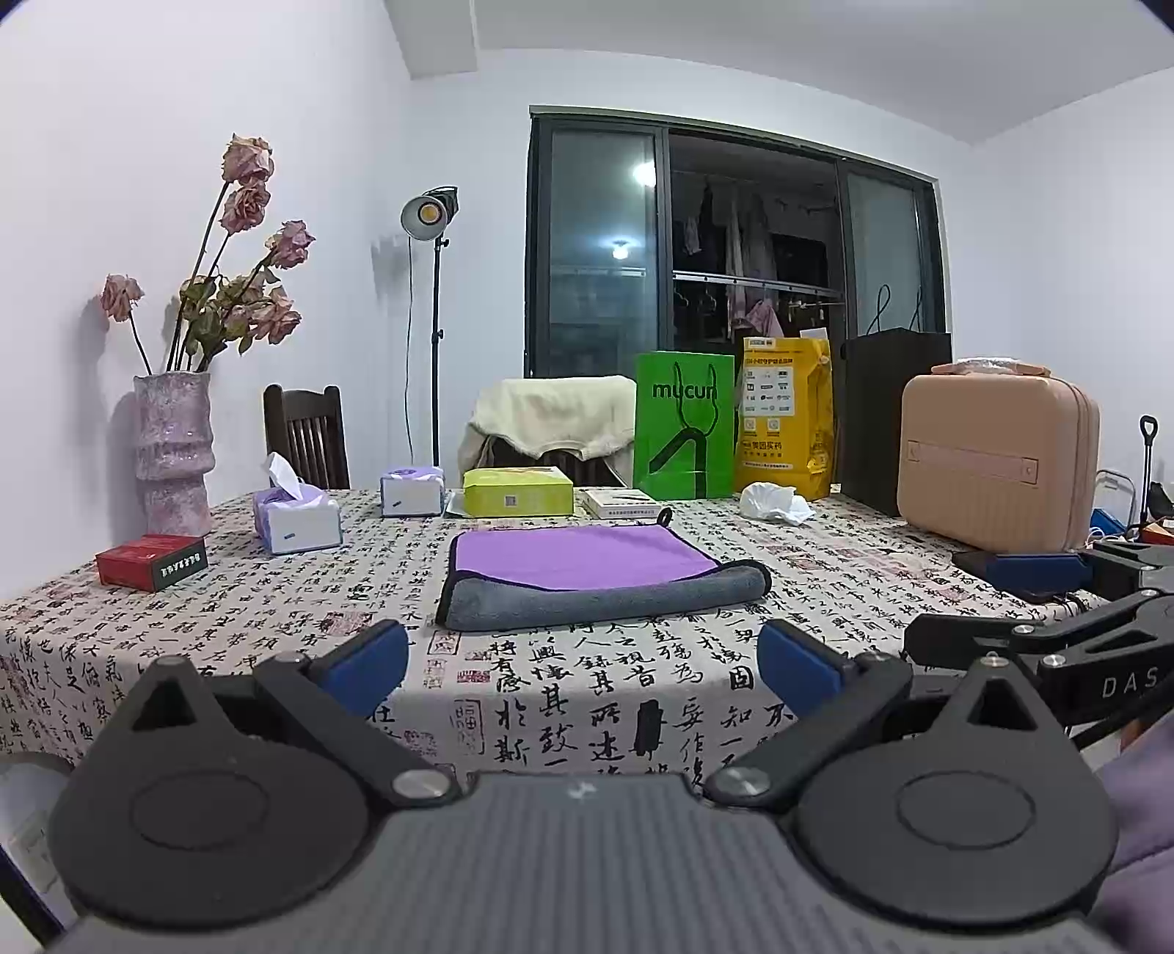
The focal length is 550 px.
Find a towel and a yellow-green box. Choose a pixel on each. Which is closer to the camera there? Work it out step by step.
Towel: pixel (580, 415), depth: about 179.1 cm
Yellow-green box: pixel (495, 492), depth: about 82.1 cm
Compare the depths: 82.1 < 179.1
Closer to the camera: yellow-green box
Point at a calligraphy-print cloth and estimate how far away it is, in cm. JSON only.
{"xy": [654, 693], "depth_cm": 33.7}
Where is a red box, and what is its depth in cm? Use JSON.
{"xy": [152, 561], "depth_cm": 43.1}
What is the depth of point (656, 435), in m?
0.969
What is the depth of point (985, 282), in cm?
248.1
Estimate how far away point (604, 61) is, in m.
2.105
